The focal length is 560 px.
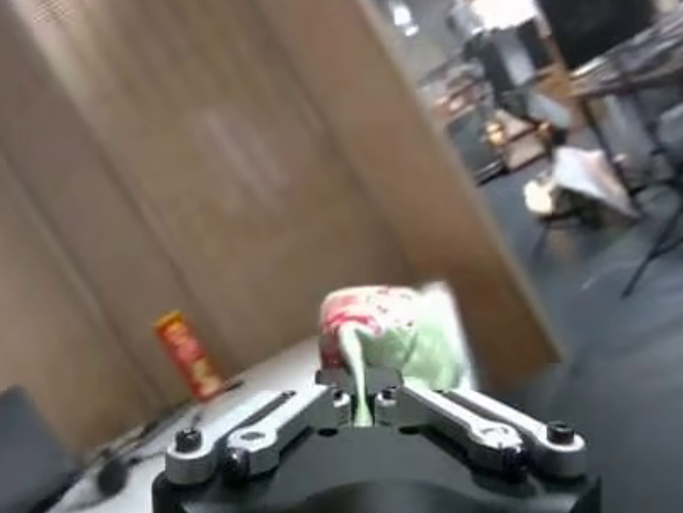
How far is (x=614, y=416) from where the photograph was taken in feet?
1.56

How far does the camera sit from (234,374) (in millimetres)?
1433

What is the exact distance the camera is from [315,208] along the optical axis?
1.39m

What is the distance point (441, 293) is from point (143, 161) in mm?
779

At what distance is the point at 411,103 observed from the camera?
0.95m

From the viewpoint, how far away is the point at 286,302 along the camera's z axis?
1.41 metres

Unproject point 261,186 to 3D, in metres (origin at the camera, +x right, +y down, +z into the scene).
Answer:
(-0.196, -0.171, 1.367)

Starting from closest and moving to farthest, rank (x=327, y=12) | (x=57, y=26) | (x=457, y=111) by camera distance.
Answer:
(x=327, y=12) → (x=57, y=26) → (x=457, y=111)

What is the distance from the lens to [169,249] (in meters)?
1.37

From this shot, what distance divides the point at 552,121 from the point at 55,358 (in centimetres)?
316.6

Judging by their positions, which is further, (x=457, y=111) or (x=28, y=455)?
(x=457, y=111)

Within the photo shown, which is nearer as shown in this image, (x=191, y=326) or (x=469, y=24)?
(x=191, y=326)

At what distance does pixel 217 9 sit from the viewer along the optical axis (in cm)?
128.8

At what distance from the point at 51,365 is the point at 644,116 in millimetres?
2224

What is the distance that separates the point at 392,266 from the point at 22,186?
112.8 cm

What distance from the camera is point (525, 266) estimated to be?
323.1 centimetres

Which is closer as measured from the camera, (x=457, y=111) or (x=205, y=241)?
(x=205, y=241)

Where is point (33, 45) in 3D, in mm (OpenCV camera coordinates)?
(-708, -484, 1254)

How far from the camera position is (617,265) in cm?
258.9

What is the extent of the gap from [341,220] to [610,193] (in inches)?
83.98

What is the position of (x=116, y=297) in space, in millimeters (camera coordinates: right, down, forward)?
(-664, 120, 1643)

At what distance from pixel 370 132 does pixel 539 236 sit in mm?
2676

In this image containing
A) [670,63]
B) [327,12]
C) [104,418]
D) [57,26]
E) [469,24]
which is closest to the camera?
[327,12]
